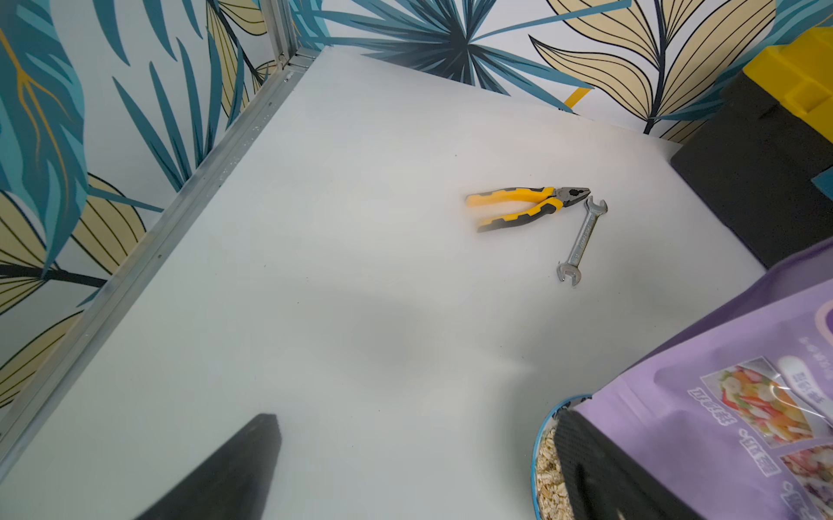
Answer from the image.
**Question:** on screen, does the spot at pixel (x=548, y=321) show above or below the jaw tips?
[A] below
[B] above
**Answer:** B

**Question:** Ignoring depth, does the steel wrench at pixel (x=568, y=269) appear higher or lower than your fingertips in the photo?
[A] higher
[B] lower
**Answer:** A

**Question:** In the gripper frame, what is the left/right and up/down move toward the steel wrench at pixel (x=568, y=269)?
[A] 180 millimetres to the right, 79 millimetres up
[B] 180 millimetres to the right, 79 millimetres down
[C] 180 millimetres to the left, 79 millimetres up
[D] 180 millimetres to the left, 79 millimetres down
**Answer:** B

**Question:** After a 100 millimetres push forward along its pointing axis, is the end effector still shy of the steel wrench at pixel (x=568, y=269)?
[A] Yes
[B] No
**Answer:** A

